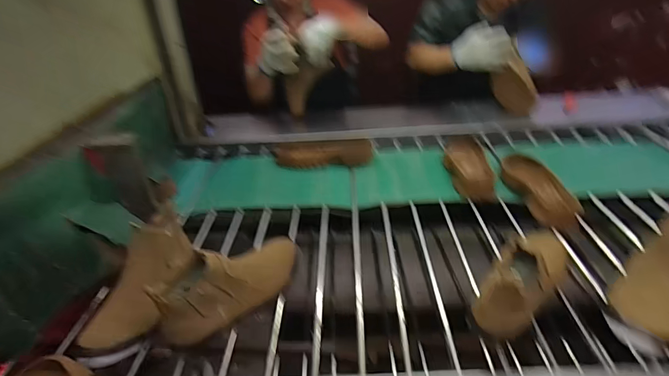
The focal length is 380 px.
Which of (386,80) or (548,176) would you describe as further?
(386,80)

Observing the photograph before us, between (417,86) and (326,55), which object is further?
(417,86)

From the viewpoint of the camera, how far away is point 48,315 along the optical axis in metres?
0.638

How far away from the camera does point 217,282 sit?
23.16 inches

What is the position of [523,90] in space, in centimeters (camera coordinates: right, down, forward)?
(62.1, -32.1, 125.5)

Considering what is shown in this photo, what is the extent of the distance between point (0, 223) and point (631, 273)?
1.064 m

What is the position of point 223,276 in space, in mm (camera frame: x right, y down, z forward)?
(-174, 138, 595)

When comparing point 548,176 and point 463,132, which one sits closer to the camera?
point 548,176

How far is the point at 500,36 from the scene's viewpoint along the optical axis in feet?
4.110

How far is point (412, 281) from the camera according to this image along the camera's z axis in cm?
108.5

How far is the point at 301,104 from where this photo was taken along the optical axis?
4.277ft

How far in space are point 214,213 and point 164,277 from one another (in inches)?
11.45

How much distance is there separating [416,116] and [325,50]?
0.594 m

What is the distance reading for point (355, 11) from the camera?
1.518 m

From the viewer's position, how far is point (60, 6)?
2.566 feet

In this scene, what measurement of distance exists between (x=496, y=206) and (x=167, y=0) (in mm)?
1083

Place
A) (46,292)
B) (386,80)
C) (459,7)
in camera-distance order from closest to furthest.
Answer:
(46,292), (459,7), (386,80)

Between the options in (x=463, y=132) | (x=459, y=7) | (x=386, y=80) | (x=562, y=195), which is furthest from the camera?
(x=386, y=80)

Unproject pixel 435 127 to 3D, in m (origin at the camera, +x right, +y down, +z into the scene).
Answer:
(0.330, -0.198, 1.252)

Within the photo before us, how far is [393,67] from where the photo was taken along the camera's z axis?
163.9 centimetres

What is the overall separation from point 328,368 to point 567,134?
39.38 inches

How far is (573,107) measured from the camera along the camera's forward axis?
136.0 cm

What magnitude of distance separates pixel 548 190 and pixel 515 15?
0.880 metres
